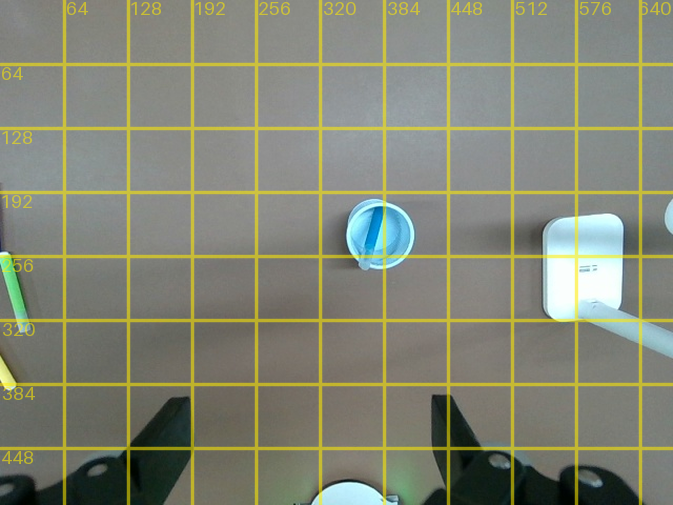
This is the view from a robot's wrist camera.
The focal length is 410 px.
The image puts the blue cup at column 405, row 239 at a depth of 563 mm.
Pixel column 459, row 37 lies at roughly 585 mm from the camera.
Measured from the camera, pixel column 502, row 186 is 625 mm away.
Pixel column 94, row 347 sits 671 mm from the camera.
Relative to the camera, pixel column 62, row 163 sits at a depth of 617 mm.
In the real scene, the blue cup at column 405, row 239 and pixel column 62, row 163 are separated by 531 mm, point to point.
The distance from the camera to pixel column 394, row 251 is 575 mm.
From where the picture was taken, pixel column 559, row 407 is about 694 mm away.
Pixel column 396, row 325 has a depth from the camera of 666 mm.
